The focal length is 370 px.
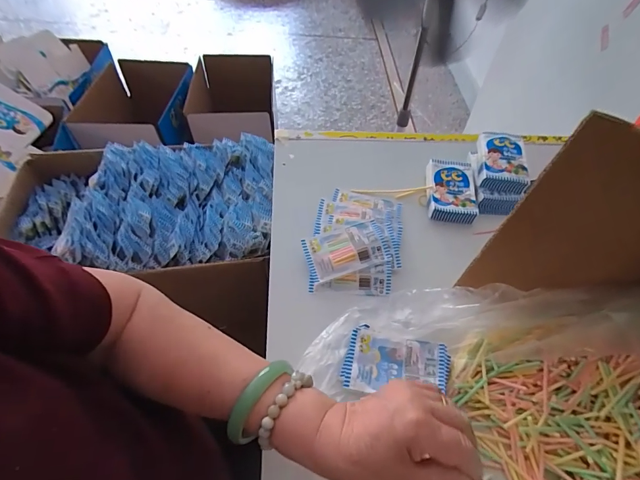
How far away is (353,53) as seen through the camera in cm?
228.2

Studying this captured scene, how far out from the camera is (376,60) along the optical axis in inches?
86.61

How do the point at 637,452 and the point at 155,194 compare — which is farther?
the point at 155,194

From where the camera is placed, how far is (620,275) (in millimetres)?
327

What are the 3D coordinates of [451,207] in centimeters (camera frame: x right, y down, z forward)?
(19.3, -4.7, 53.5)

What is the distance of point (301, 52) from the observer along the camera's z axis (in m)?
2.223

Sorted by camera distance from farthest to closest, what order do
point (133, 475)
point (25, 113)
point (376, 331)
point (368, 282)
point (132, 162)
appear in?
1. point (25, 113)
2. point (132, 162)
3. point (368, 282)
4. point (376, 331)
5. point (133, 475)

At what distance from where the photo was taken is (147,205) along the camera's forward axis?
64.9 centimetres

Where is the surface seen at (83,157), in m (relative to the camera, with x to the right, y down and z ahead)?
(-0.443, -0.155, 0.739)

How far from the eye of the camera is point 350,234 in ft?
1.627

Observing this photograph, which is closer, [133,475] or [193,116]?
[133,475]

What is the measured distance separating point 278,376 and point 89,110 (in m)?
1.258

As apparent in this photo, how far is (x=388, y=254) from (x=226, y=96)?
3.213ft

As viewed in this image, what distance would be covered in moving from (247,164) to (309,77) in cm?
153.5

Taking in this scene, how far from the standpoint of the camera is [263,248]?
2.021 feet

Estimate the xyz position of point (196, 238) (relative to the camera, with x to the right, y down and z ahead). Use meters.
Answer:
(-0.201, -0.002, 0.627)

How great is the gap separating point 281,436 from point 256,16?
2.765m

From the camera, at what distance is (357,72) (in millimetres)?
2099

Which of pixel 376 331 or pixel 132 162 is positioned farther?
pixel 132 162

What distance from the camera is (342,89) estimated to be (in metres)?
1.975

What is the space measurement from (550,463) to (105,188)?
2.449 feet

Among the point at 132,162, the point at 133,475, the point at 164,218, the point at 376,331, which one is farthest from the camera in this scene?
the point at 132,162

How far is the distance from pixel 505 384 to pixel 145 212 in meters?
0.578
